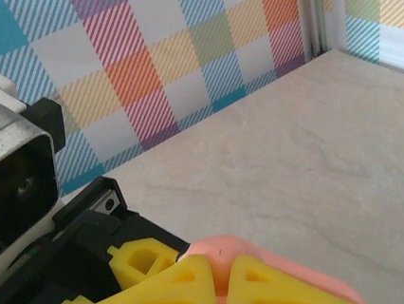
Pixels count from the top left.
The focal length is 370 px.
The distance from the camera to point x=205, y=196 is 22.7 inches.
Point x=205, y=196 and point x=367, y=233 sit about 9.3 inches from each other.
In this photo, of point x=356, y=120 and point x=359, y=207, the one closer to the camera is point x=359, y=207.
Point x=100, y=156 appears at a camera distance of 29.2 inches.
